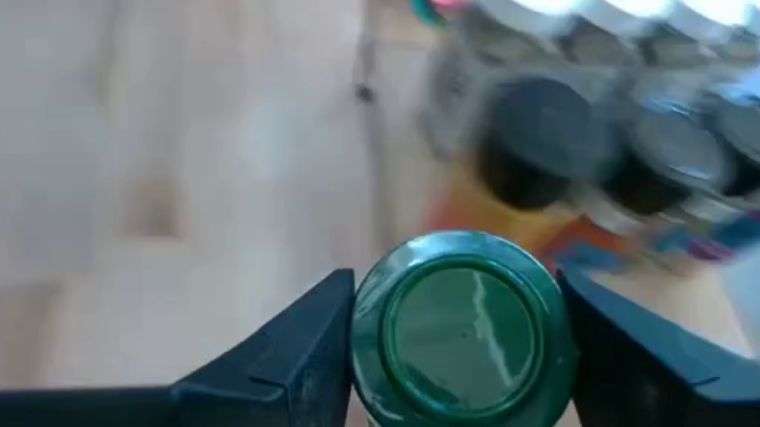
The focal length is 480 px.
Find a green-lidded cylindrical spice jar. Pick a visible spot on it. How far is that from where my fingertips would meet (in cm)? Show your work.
Where the fingertips would meet: at (455, 290), depth ~ 10.9 cm
Green-lidded cylindrical spice jar: at (461, 346), depth ~ 8.7 cm
Ahead = object depth - fingertip depth = 8.7 - 10.9 = -2.2 cm
Right of the fingertips ~ -0.1 cm
Down from the fingertips ~ 0.7 cm
Distance = sqrt(ahead**2 + right**2 + down**2) = sqrt((-2.2)**2 + (-0.1)**2 + 0.7**2) = 2.3 cm
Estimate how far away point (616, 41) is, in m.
0.224
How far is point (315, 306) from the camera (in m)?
0.084
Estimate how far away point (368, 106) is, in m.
0.345
